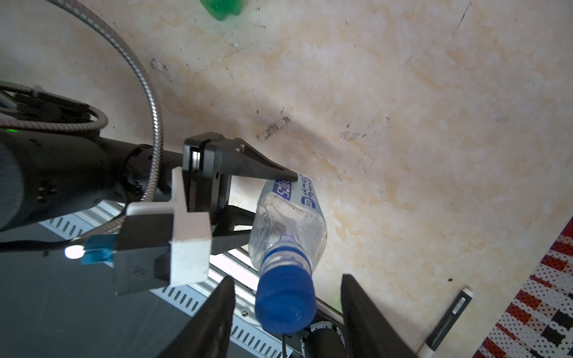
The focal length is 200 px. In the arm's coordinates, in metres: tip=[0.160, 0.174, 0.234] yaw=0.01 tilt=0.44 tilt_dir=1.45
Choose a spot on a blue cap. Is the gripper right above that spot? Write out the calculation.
Blue cap: pixel (285, 303)
Going straight down, the gripper lands at: (289, 286)
Gap right in the picture ≈ -0.002 m
Gap up in the picture ≈ -0.006 m
Picture right, in the arm's axes = (cos(yaw), sin(yaw)) = (cos(0.01), sin(0.01)) = (1.000, 0.010)
Picture up, in the arm's axes = (-sin(yaw), cos(yaw)) = (-0.010, 1.000)
Move = gap right × picture right + gap up × picture up = -0.002 × (1.000, 0.010) + (-0.006) × (-0.010, 1.000) = (-0.002, -0.006) m
Goal = tip + move = (0.160, 0.174) + (-0.002, -0.006) = (0.158, 0.168) m
Length of the move = √((-0.002)² + (-0.006)²) = 0.006 m
Lined up (within 0.02 m)? 0.006 < 0.02, so yes
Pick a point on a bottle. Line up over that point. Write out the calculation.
Bottle: pixel (287, 241)
Going straight down, the gripper lands at: (289, 286)
Gap right in the picture ≈ 0.000 m
Gap up in the picture ≈ 0.011 m
Picture right, in the arm's axes = (cos(yaw), sin(yaw)) = (cos(0.01), sin(0.01)) = (1.000, 0.010)
Picture up, in the arm's axes = (-sin(yaw), cos(yaw)) = (-0.010, 1.000)
Move = gap right × picture right + gap up × picture up = 0.000 × (1.000, 0.010) + 0.011 × (-0.010, 1.000) = (0.000, 0.011) m
Goal = tip + move = (0.160, 0.174) + (0.000, 0.011) = (0.160, 0.185) m
Length of the move = √(0.000² + 0.011²) = 0.011 m
Lined up to begin with (within 0.02 m)? 0.011 < 0.02, so yes
